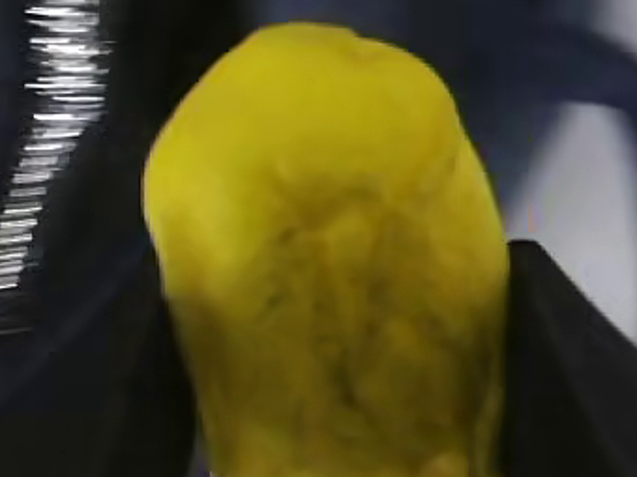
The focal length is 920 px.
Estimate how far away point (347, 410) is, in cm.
10.3
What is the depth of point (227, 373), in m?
0.103
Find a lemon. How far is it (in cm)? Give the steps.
Location: (325, 225)
Edge pixels: (181, 331), (506, 256)
Apparent size = sqrt((506 - 181)^2 + (331 - 256)^2) = 334 px
True size ≈ 3.8 cm
Distance from the camera = focal length * true size / apparent size = 920 * 3.8 / 334 = 10.5 cm
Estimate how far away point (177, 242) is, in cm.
10.3
